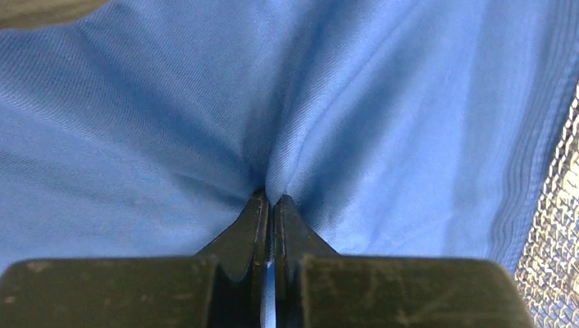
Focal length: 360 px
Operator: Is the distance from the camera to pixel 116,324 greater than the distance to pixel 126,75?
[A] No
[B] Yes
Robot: [A] No
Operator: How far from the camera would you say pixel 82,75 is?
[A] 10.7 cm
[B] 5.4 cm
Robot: [A] 10.7 cm
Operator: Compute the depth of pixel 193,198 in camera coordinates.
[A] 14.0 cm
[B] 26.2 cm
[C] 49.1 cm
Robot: [A] 14.0 cm
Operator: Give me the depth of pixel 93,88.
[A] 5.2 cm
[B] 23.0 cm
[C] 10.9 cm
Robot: [C] 10.9 cm
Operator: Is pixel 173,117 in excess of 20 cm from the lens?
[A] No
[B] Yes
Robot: [A] No
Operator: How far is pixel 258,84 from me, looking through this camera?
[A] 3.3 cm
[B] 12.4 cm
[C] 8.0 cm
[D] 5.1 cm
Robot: [B] 12.4 cm
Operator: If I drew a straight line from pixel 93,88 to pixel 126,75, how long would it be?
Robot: 1.1 cm
